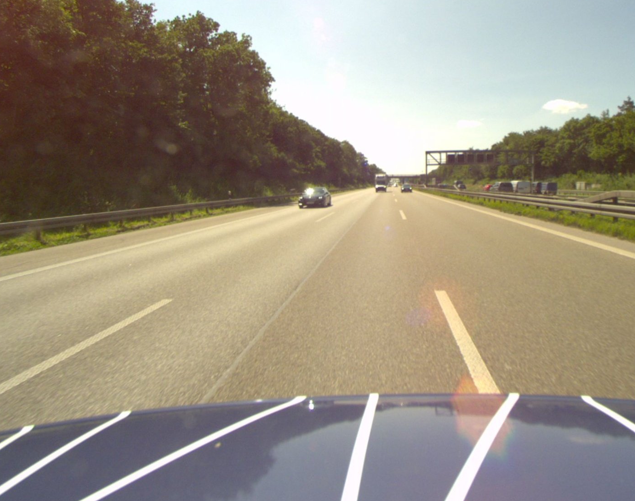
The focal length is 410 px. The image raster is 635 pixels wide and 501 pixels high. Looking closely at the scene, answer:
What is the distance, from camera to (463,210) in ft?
69.0

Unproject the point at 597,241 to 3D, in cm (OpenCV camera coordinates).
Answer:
(701, -19, 954)

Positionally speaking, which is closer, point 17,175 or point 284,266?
point 284,266

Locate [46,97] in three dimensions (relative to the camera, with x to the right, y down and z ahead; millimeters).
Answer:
(-12801, -7496, 21026)

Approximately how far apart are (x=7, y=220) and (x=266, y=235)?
9735mm

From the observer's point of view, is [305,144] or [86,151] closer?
[86,151]

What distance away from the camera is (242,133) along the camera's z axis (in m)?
51.1

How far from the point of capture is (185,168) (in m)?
39.8

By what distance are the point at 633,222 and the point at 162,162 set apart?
102 feet

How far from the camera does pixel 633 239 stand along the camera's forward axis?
28.7 ft

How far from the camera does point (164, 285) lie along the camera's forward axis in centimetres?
786

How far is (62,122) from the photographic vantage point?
24.2 metres

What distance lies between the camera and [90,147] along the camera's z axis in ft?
86.5

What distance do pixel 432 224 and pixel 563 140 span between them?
67.2 m

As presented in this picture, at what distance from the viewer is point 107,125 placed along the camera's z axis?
87.3 feet

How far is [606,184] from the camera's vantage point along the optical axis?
49.1 metres

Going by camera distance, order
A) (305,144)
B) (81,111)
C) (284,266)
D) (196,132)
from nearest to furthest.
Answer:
(284,266) → (81,111) → (196,132) → (305,144)

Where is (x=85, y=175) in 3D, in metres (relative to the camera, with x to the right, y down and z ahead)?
(-12.03, -4.18, 23.52)

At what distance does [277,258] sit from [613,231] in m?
8.52

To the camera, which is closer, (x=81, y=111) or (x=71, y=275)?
(x=71, y=275)

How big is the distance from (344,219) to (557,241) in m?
10.4

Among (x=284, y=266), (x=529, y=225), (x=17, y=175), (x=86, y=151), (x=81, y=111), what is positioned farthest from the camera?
(x=86, y=151)

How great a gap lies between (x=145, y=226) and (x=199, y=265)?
10232 millimetres
